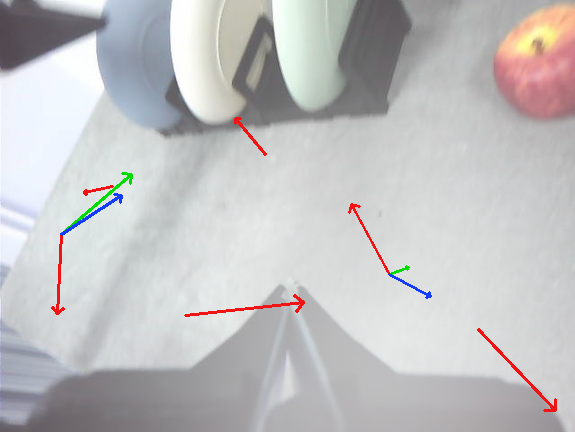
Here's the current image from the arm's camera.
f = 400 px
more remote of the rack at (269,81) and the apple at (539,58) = the rack
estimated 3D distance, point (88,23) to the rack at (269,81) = 22.6 cm
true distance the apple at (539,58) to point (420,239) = 15.5 cm
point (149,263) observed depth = 55.2 cm
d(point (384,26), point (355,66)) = 7.8 cm
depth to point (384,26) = 41.1 cm
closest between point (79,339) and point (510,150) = point (510,150)
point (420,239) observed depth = 33.9 cm
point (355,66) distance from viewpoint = 36.9 cm
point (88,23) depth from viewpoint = 36.0 cm
